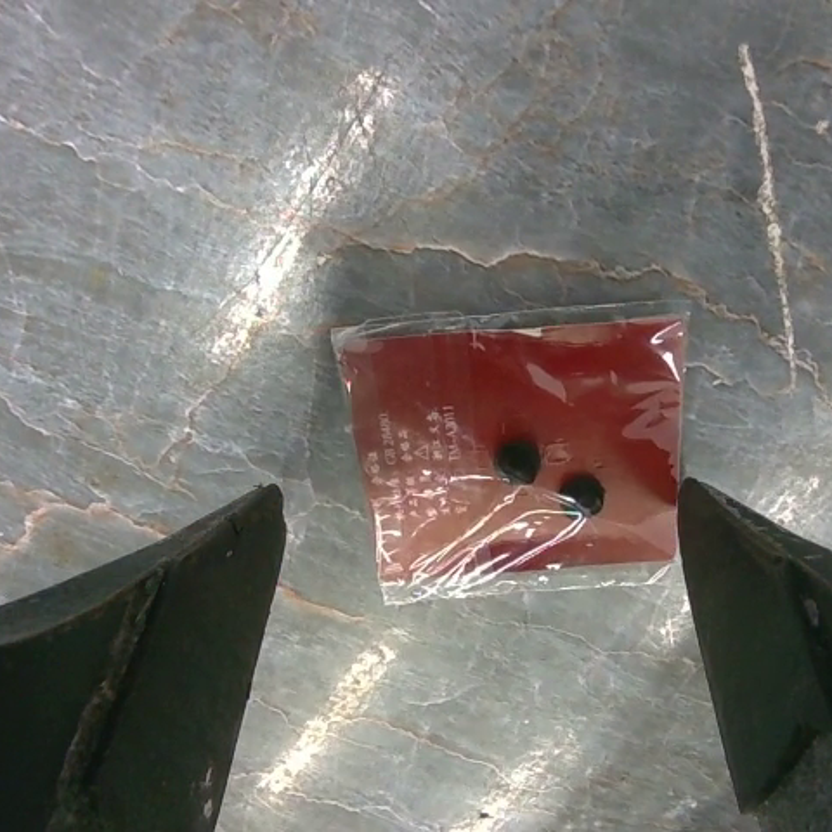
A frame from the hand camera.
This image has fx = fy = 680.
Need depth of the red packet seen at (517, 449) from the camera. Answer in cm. 14.9 centimetres
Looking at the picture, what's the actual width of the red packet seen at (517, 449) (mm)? 70 millimetres
